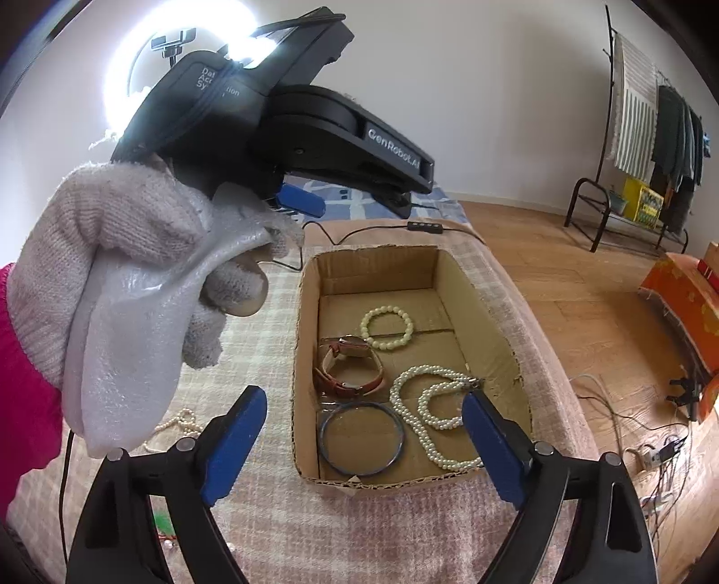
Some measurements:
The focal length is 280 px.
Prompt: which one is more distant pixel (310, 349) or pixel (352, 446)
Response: pixel (310, 349)

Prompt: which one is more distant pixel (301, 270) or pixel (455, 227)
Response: pixel (455, 227)

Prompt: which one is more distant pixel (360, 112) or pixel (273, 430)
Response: pixel (273, 430)

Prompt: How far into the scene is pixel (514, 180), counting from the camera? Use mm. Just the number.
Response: 1444

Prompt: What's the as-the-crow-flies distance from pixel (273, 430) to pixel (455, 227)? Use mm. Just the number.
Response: 490

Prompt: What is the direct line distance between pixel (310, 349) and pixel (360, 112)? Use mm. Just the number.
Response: 217

